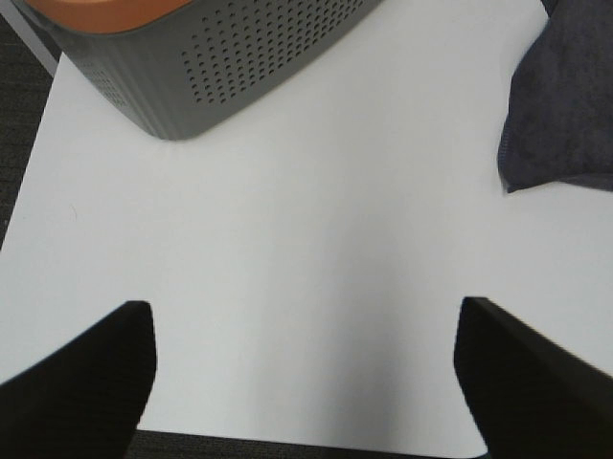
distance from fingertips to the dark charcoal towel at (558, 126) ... 0.42 m
